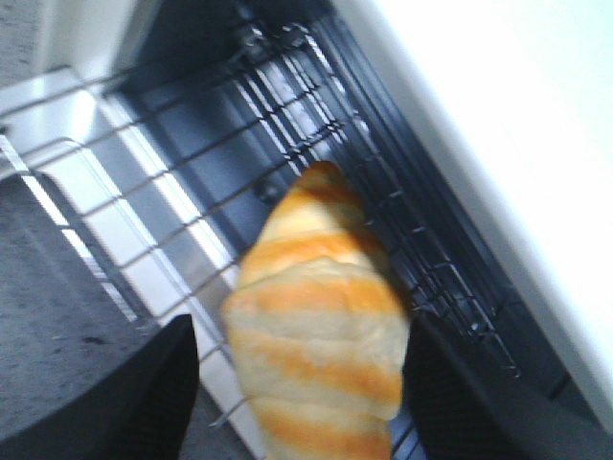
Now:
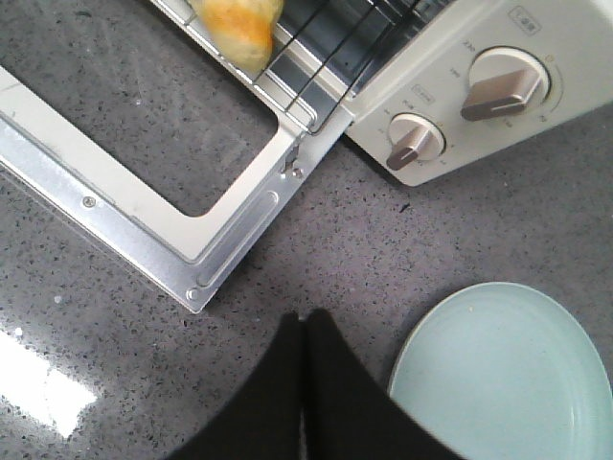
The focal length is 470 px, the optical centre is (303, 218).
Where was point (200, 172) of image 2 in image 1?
out of view
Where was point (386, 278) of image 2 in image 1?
out of view
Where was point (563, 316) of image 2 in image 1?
out of view
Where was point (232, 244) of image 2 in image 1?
out of view
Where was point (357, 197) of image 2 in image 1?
out of view
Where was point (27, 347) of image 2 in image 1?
out of view
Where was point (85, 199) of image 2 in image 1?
out of view
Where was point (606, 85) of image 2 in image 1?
out of view
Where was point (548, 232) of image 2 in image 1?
out of view
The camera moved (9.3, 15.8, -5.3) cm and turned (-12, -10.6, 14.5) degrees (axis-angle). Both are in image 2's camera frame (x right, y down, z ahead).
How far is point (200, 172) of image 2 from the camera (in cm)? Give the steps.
Match in image 1: out of view, so can't triangulate
Estimated depth ~ 31.4 cm
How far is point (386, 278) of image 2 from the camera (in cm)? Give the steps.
Match in image 1: out of view, so can't triangulate
Estimated depth ~ 34.5 cm
